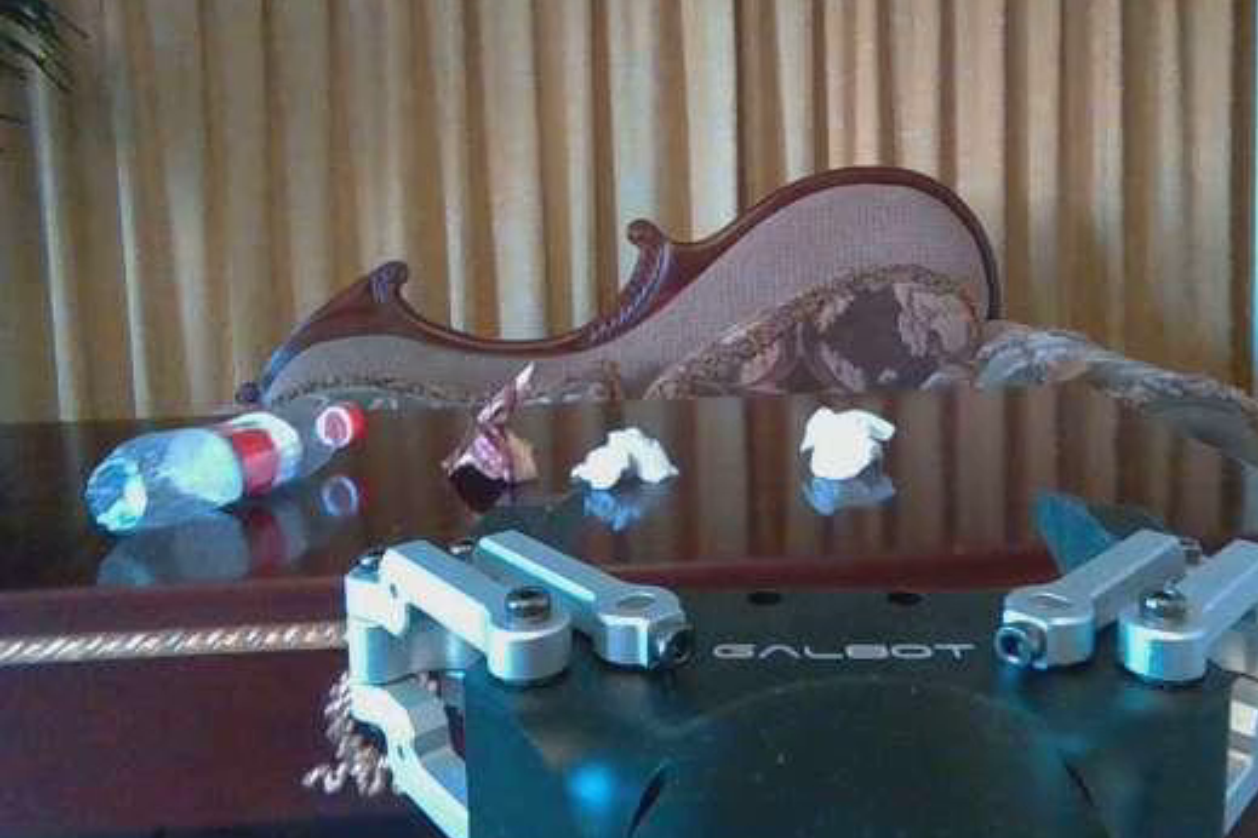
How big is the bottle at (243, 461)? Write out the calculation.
Real size ≈ 19.7 cm
Edge pixels: (84, 494), (355, 439)
Size in the image = sqrt((355 - 84)^2 + (494 - 439)^2) = 277 px
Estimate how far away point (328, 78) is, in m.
2.56
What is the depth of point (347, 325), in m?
2.08
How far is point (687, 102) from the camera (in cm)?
264.3
